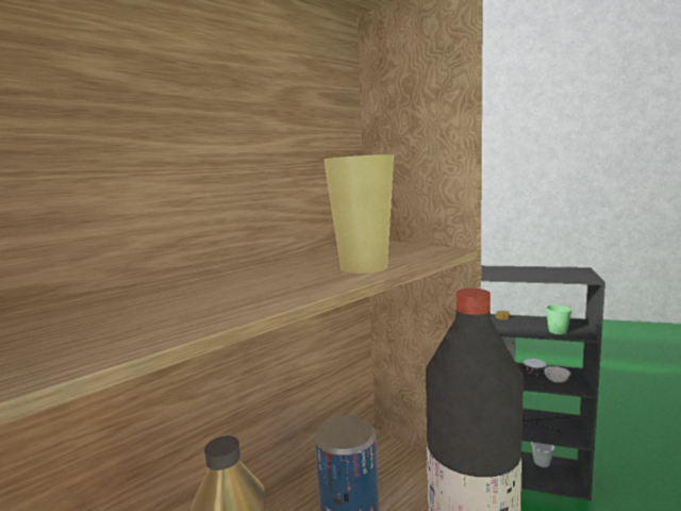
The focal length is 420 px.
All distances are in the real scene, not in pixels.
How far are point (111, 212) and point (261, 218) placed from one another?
0.533 feet

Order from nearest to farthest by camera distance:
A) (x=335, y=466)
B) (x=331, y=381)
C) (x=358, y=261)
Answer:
(x=358, y=261) → (x=335, y=466) → (x=331, y=381)

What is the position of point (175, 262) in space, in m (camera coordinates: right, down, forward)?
(-0.171, 0.007, 0.437)

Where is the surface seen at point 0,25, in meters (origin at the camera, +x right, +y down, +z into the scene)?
(-0.261, -0.177, 0.325)

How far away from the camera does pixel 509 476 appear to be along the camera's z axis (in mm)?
378

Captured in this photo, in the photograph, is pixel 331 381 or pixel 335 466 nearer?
pixel 335 466

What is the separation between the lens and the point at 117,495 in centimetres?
42.2

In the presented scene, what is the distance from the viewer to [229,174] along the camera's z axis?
18.47 inches

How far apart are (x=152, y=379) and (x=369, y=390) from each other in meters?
0.349

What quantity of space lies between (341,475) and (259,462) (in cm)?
12.1

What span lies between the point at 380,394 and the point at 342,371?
0.090 m

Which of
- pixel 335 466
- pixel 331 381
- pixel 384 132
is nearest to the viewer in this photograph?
pixel 335 466

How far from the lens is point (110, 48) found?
0.378 m

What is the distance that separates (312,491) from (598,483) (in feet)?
5.287

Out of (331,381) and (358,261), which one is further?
(331,381)

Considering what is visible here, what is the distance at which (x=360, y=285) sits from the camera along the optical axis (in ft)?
1.233

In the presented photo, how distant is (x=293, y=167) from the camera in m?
0.527

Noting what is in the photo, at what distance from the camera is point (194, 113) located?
17.14 inches

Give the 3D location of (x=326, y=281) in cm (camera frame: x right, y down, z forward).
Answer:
(-1.3, 2.4, 39.8)

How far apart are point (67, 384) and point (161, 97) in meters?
0.292

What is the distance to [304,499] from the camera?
551 millimetres

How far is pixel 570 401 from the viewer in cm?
221.7
